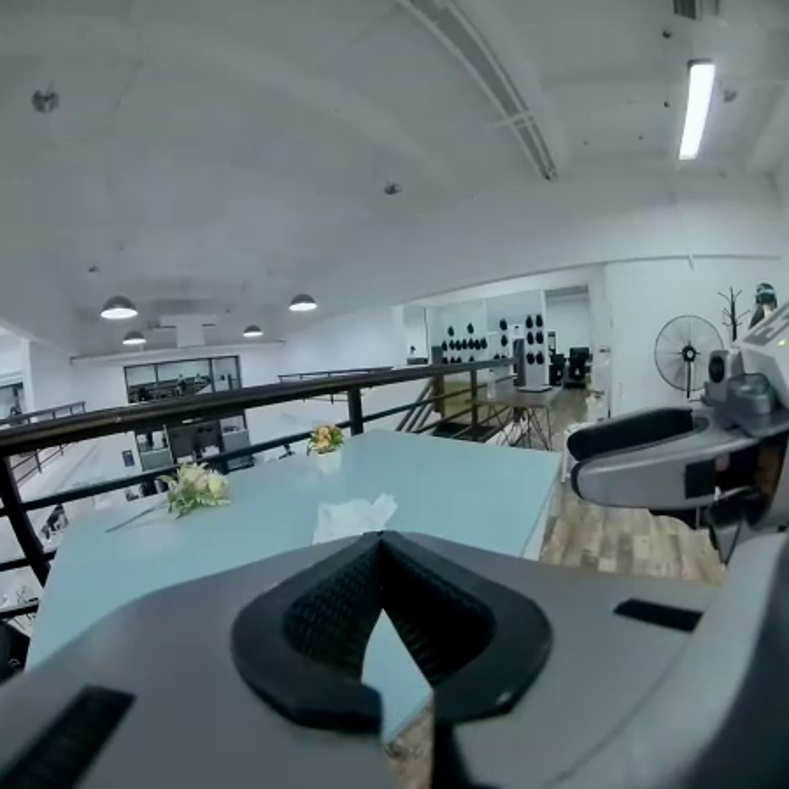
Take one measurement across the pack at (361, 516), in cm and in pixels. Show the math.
Actual size: about 13.7 cm
Opposite edges: (317, 523), (397, 511)
Size in pixels = sqrt((397 - 317)^2 + (523 - 511)^2) = 81 px
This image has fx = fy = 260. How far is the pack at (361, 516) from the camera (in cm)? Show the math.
Distance from the camera = focal length * actual size / size in pixels = 260 * 13.7 / 81 = 44.0 cm
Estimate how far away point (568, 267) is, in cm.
262.1
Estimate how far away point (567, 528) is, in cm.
132.8
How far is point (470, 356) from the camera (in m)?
5.32
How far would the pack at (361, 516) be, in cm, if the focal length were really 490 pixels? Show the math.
Distance from the camera = focal length * actual size / size in pixels = 490 * 13.7 / 81 = 82.9 cm
